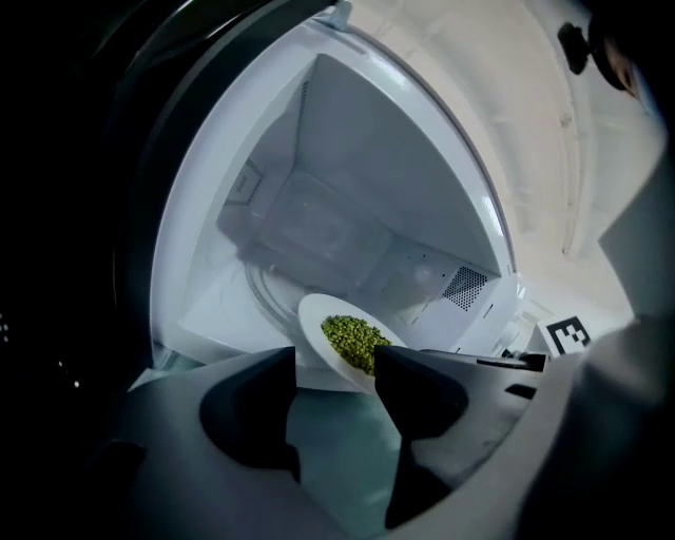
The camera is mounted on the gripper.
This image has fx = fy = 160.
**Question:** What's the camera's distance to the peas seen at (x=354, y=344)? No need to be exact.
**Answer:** 5 inches

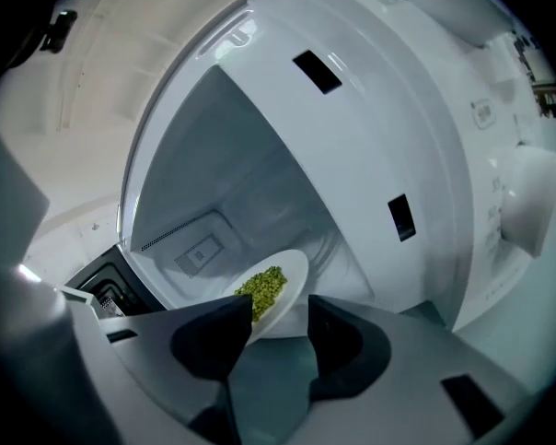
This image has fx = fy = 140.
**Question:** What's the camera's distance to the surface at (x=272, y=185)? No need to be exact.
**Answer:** 14 inches

